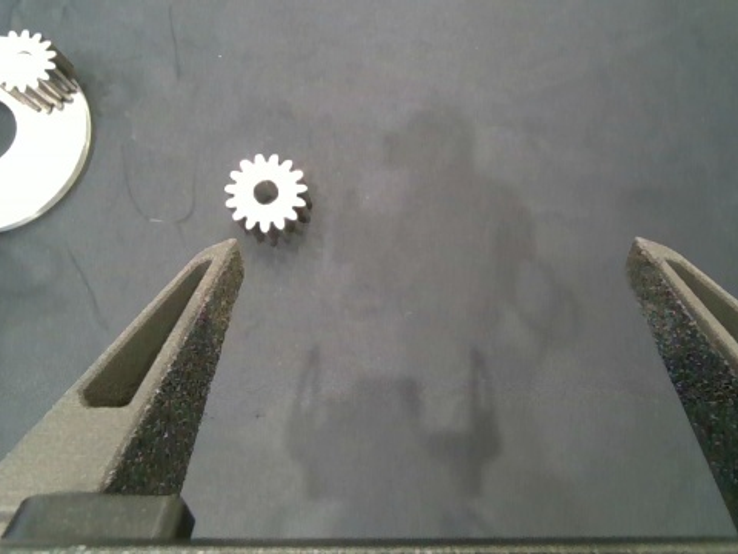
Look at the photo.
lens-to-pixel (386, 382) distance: 32 cm
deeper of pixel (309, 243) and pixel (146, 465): pixel (309, 243)
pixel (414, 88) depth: 35 cm
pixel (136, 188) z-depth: 34 cm
